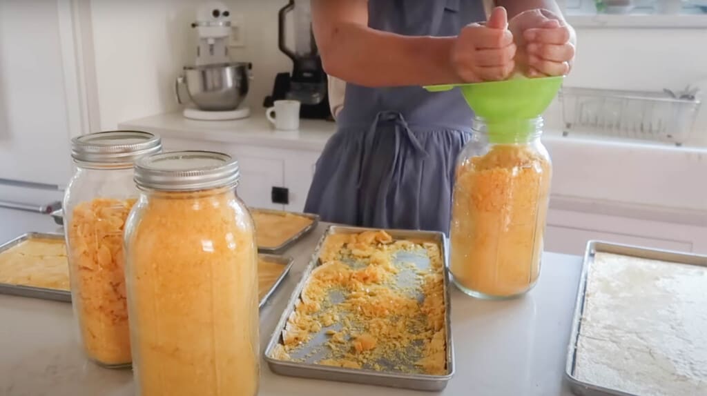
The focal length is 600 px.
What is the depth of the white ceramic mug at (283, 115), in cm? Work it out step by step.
Endpoints: (265, 115), (299, 115)
True span ≈ 10.0 cm
Apparent span = 299 − 265 = 34 px
Distance = focal length × true span / apparent span = 600 × 10.0 / 34 = 176.5 cm
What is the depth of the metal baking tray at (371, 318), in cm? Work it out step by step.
Endpoints: (264, 351), (452, 350)
True span ≈ 15.9 cm
Apparent span = √((452 − 264)² + (351 − 350)²) = 188 px
Distance = focal length × true span / apparent span = 600 × 15.9 / 188 = 50.7 cm
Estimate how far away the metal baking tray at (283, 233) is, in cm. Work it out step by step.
Endpoints: (250, 213), (318, 218)
True span ≈ 9.7 cm
Apparent span = √((318 − 250)² + (218 − 213)²) = 68 px
Distance = focal length × true span / apparent span = 600 × 9.7 / 68 = 85.6 cm
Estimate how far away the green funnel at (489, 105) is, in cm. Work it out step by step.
Endpoints: (440, 91), (562, 76)
True span ≈ 13.1 cm
Apparent span = √((562 − 440)² + (91 − 76)²) = 123 px
Distance = focal length × true span / apparent span = 600 × 13.1 / 123 = 63.9 cm
